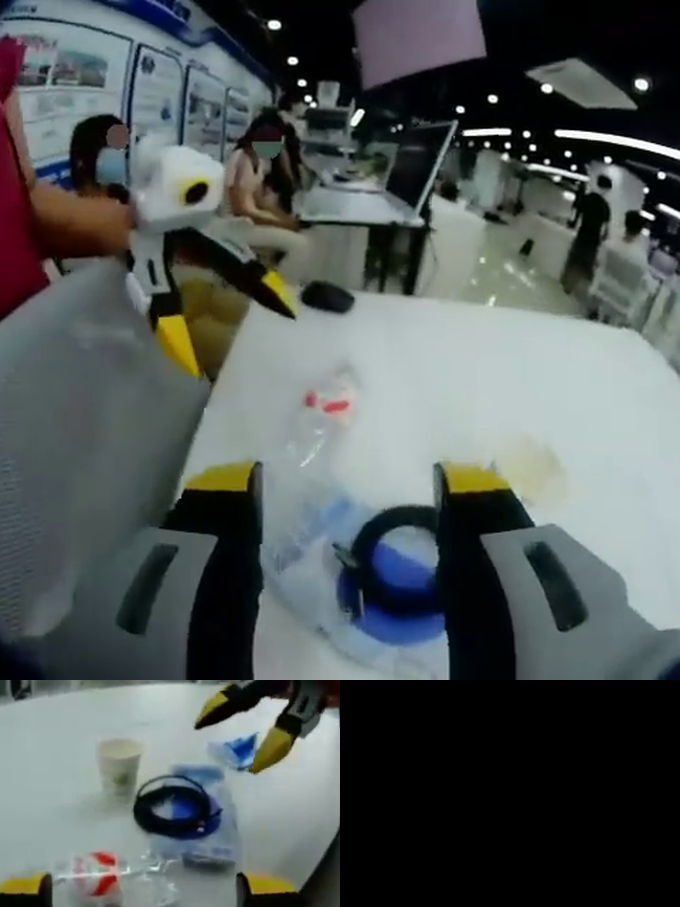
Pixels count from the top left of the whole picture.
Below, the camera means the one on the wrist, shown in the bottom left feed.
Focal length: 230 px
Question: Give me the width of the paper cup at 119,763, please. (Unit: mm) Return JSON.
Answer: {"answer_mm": 60}

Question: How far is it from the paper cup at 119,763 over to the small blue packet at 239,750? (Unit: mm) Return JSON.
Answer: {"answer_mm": 319}

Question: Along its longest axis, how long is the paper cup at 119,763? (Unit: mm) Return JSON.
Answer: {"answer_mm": 88}

